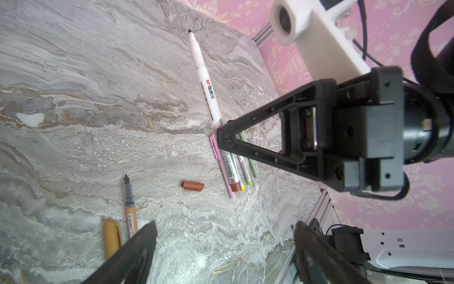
Along the approach direction, how far is the brown cap at (189, 185) past the fingertips? A rough figure will do.
156 mm
how far is the tan pen at (130, 207) in front of gripper along the direction its pointing
A rough figure will do.
93 mm
hmm, the white pen at (205, 81)... left of my hand or right?
Left
In the left-right direction, how far is the brown cap at (189, 185) from the fingers? A rough figure will do.
Left by 60 mm
